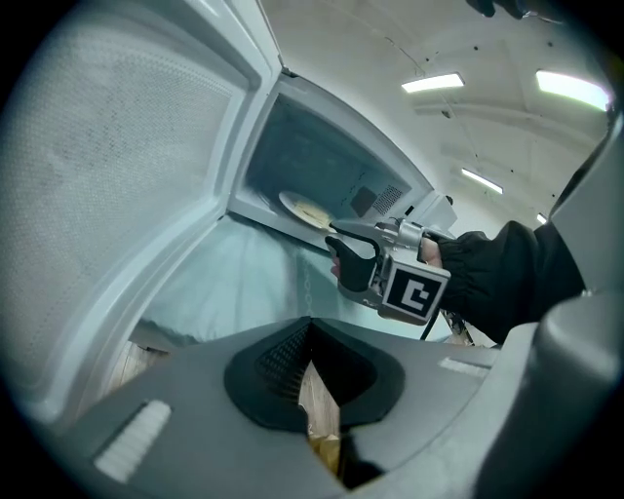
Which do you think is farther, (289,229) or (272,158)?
(272,158)

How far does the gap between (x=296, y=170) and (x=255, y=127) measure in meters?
0.256

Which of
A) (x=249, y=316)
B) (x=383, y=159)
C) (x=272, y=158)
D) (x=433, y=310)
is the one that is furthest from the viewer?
(x=272, y=158)

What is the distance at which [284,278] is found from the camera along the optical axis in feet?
0.722

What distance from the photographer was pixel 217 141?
0.120m

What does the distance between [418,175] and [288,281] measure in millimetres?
294

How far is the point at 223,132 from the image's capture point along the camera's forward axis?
118 mm

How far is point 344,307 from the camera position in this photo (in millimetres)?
246

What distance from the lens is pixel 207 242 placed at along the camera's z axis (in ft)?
0.603

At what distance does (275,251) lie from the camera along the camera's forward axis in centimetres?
25.1

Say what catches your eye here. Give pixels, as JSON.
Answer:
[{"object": "plate", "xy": [306, 211]}]

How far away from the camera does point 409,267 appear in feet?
0.399

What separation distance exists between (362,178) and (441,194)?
0.237m

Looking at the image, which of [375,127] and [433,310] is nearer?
[433,310]

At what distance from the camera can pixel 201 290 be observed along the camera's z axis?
0.136 metres

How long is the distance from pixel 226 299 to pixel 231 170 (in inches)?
6.51

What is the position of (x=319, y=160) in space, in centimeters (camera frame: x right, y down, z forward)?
(2.3, -25.2, 39.2)

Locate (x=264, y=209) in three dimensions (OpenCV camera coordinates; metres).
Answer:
(-0.084, -0.068, 0.253)
